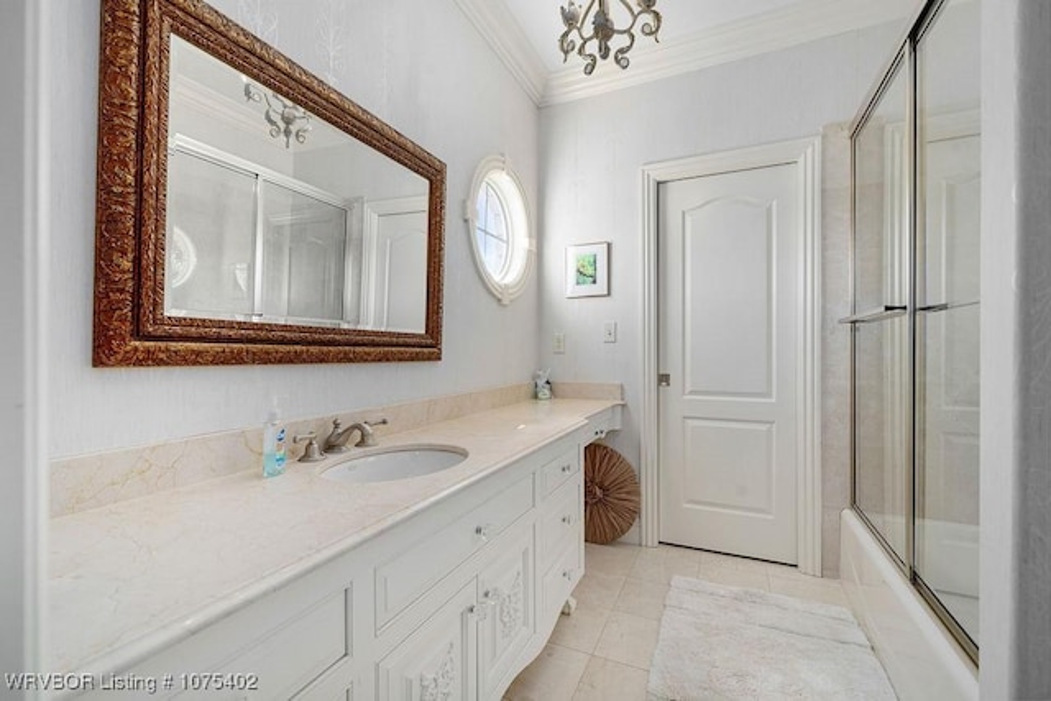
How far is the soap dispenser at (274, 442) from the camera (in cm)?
110.1
